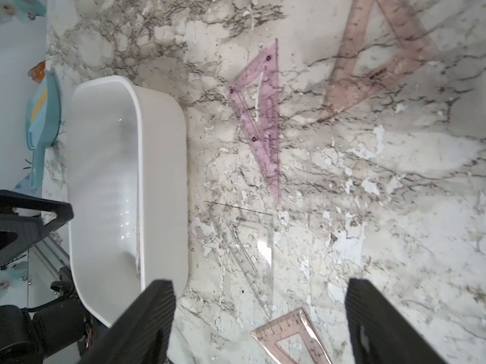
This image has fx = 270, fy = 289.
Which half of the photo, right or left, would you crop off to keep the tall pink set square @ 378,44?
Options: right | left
left

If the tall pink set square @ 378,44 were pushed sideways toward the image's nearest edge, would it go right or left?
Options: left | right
right

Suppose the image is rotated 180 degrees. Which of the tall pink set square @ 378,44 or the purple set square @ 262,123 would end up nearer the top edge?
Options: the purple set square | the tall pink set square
the purple set square

